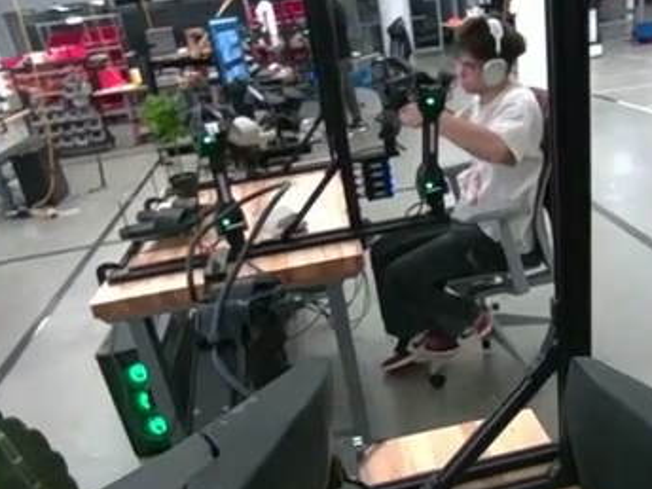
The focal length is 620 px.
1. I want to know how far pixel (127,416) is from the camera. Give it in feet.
7.7ft
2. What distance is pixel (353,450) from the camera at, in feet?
3.1ft
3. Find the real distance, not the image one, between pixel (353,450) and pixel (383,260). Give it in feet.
4.8ft
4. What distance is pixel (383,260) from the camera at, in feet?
7.8ft
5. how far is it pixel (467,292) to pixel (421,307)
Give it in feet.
0.6ft
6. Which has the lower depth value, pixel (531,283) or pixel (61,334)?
Pixel (531,283)
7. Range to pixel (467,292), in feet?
7.6ft
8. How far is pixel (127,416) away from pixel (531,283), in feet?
5.2ft
